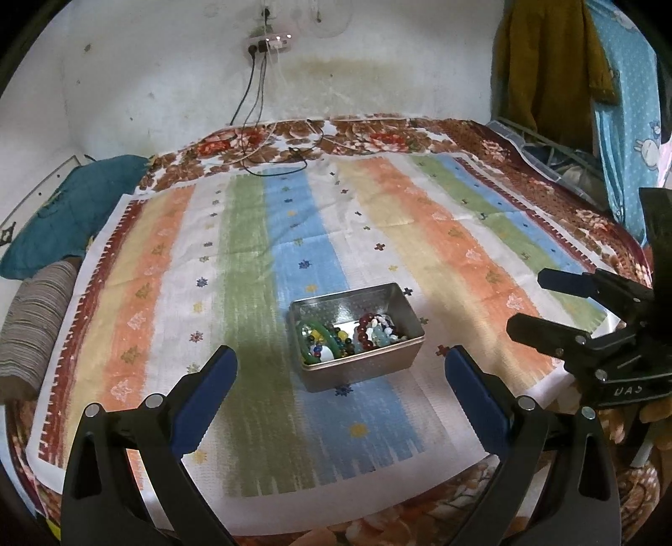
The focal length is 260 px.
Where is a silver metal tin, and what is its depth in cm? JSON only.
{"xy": [364, 370], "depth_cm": 27.8}
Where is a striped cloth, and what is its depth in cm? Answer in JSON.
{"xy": [252, 261], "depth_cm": 45.1}
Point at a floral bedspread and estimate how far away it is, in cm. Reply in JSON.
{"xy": [378, 139], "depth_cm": 89.5}
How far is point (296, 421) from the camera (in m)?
0.253
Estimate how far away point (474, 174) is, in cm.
80.0
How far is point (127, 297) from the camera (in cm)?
36.9
